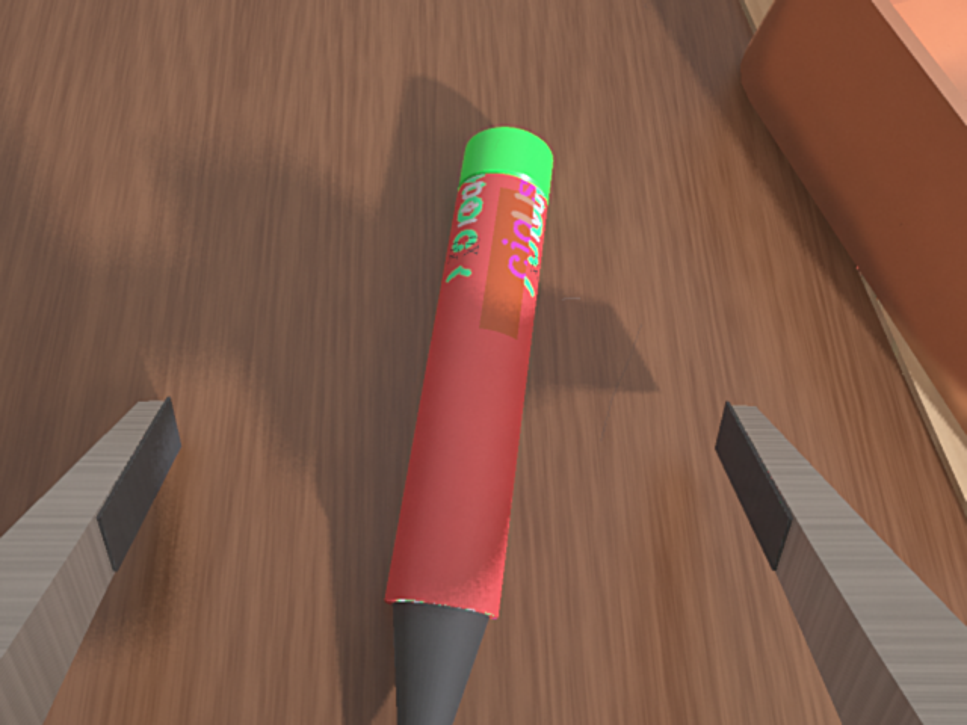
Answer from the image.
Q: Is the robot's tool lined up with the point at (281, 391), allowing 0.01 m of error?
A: No.
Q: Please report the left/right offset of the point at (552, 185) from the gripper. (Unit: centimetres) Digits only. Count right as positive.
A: 2.2
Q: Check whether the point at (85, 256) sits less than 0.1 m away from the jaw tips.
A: Yes.
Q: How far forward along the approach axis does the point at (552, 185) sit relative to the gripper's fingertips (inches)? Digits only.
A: 2.2
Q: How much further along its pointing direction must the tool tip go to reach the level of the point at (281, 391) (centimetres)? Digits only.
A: 1.2
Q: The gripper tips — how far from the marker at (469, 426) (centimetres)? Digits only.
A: 0.9
